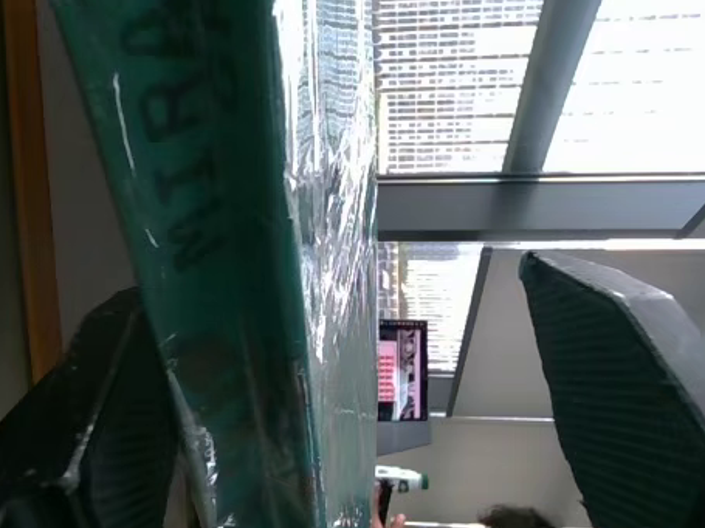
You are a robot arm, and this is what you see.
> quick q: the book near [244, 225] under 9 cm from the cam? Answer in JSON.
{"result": true}
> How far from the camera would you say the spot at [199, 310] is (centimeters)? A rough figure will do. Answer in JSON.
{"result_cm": 6}
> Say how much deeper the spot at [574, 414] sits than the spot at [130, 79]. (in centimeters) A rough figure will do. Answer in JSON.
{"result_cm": 3}
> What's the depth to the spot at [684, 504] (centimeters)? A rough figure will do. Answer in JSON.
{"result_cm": 7}
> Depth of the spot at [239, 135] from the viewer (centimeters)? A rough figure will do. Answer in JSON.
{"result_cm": 6}
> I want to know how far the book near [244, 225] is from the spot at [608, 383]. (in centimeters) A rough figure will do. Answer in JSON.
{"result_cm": 5}
